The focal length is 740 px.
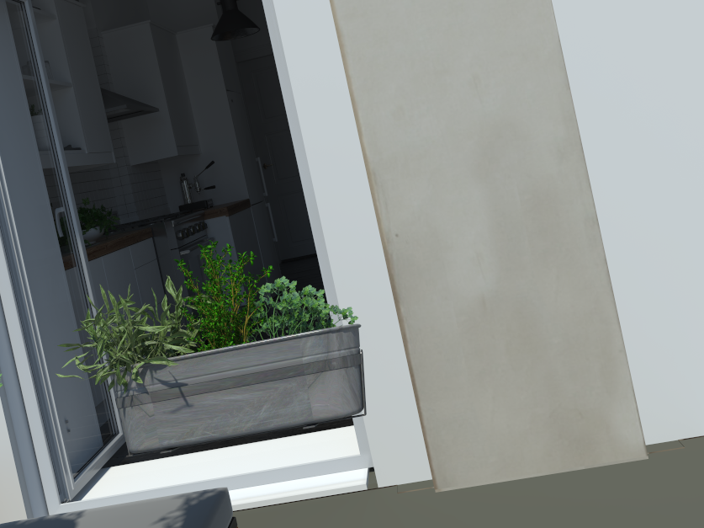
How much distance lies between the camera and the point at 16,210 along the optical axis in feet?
32.2

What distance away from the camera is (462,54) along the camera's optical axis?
7.14 feet

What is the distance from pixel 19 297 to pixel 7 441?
49 centimetres

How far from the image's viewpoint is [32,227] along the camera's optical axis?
30.9 feet

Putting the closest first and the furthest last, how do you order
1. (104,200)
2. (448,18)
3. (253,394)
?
(253,394), (448,18), (104,200)

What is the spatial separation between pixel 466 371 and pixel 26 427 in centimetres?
158

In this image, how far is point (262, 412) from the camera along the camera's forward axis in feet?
4.43

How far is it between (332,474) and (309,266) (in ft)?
17.1

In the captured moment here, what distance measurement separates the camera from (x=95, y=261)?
153 inches

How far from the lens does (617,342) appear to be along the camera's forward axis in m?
2.29

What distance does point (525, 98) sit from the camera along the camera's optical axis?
2.19 m

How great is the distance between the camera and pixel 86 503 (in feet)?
8.97

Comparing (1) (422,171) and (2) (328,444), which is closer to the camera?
(1) (422,171)

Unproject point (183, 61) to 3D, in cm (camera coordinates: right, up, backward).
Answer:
(-141, 169, -602)

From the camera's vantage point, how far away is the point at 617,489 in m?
2.20

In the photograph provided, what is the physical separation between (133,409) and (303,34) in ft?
4.48

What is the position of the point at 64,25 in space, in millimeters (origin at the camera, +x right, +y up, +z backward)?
(-1718, 1412, -4220)

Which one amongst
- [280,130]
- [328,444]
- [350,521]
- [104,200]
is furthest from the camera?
[280,130]

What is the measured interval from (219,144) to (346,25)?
4.09 metres

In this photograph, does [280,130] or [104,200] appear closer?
[104,200]

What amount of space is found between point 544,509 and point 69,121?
11.1 ft

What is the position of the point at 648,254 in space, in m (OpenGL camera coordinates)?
(0.91, 0.03, -2.33)
